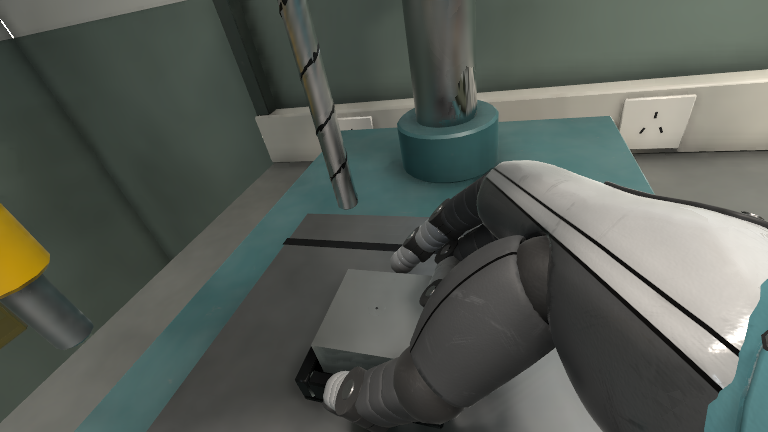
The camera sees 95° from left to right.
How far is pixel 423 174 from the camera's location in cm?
34.3

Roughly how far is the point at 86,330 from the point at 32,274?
0.098ft

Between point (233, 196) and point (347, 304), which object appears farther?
point (233, 196)

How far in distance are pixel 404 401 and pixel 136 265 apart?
4.064 feet

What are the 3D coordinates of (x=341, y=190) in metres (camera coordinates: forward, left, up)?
(0.125, 0.015, 0.009)

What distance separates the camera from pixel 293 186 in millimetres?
390

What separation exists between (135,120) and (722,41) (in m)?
1.104

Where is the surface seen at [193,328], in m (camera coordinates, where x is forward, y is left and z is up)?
(0.244, 0.132, -0.078)

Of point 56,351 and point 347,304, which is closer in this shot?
point 347,304

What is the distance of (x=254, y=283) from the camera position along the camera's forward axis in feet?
0.888

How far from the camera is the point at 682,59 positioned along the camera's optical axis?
1.589 ft

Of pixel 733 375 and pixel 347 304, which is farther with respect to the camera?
pixel 347 304

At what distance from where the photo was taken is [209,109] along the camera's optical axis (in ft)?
2.485

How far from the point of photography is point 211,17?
63.3 centimetres

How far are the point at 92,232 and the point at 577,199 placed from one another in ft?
3.965

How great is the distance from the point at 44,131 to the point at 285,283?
99.7 centimetres

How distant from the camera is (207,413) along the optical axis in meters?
0.175

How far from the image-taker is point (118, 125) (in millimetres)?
863

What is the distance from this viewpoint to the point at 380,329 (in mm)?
157

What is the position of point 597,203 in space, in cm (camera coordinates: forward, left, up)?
(7.5, -4.6, 0.3)

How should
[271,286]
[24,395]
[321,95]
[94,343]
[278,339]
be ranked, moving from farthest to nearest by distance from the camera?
1. [24,395]
2. [94,343]
3. [271,286]
4. [278,339]
5. [321,95]

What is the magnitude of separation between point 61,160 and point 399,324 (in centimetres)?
110.7

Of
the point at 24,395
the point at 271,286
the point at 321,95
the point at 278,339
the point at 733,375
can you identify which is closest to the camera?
the point at 733,375
